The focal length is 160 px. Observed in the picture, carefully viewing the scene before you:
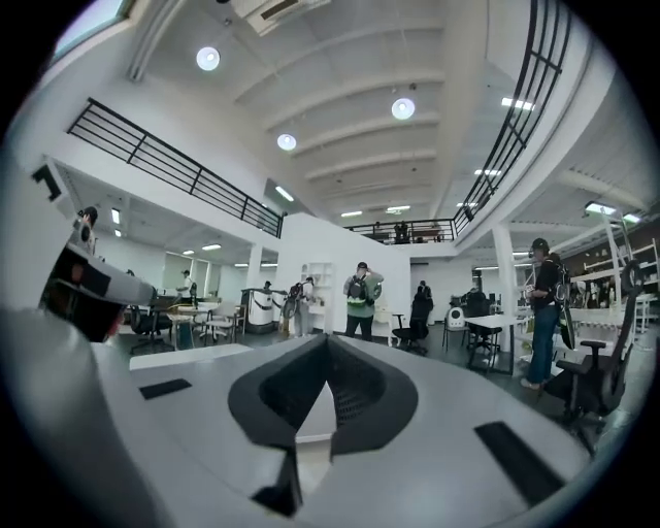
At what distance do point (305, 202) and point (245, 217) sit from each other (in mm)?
3282

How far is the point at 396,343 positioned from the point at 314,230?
145.87 inches

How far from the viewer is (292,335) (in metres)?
3.464

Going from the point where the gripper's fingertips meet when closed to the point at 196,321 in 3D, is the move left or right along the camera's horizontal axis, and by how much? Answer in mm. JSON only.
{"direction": "left", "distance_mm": 2900}

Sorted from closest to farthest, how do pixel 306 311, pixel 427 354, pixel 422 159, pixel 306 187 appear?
pixel 427 354 → pixel 306 311 → pixel 422 159 → pixel 306 187

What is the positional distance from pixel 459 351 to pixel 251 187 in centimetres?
666.8

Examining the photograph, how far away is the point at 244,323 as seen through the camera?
3081 mm

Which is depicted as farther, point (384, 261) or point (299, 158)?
point (299, 158)

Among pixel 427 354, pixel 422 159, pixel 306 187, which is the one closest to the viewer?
pixel 427 354

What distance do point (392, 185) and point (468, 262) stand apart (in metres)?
4.673

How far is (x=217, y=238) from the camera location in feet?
13.863

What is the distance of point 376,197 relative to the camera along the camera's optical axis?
7614 mm

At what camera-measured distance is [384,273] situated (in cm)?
365.6

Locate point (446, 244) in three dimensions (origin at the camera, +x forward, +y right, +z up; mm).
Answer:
(4436, 3785, 536)

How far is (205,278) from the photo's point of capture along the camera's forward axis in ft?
23.984

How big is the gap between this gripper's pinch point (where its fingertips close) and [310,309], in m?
3.769

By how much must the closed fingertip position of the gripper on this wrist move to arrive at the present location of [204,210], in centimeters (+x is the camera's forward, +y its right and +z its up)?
(271.2, -278.5, 117.0)

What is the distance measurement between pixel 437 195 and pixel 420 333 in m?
5.919

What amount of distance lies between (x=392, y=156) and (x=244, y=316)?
707.0 cm

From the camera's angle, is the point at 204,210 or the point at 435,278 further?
the point at 435,278

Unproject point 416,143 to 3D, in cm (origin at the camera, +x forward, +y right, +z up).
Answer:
(444.0, 308.7, 425.1)

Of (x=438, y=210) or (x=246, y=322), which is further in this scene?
(x=438, y=210)

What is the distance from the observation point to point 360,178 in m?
6.524

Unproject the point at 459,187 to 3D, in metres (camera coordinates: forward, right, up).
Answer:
(5.518, 5.858, 3.377)

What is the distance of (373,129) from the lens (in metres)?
4.082

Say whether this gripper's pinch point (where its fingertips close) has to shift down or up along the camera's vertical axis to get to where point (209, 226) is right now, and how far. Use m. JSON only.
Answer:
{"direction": "up", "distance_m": 0.846}

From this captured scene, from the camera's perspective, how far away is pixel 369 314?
2.528 metres
